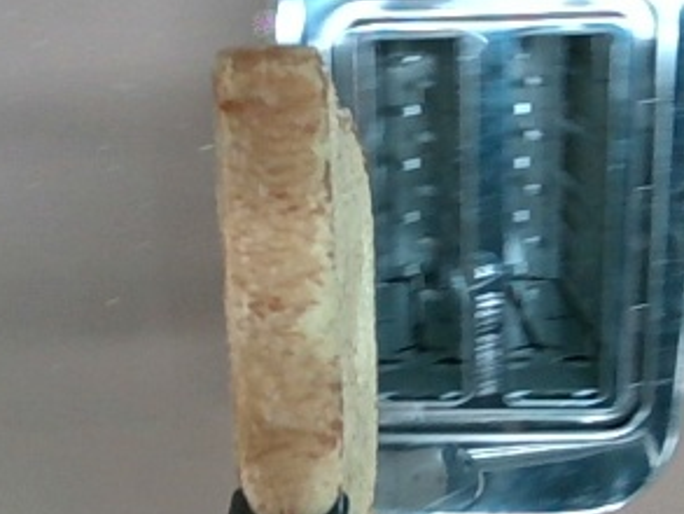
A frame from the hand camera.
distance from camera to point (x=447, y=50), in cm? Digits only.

32.9

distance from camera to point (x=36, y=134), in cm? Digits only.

51.3

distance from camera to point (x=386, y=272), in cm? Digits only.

36.2

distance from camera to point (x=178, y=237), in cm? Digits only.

52.6

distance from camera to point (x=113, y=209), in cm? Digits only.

52.3

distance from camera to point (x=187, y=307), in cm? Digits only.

53.7

